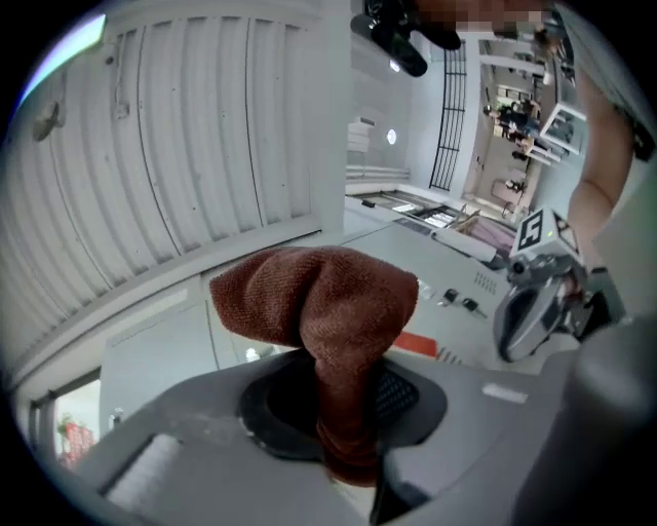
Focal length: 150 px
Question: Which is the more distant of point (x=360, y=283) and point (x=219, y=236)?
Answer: Point (x=219, y=236).

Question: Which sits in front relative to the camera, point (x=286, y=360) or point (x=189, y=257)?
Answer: Point (x=286, y=360).

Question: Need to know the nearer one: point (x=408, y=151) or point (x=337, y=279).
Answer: Point (x=337, y=279).

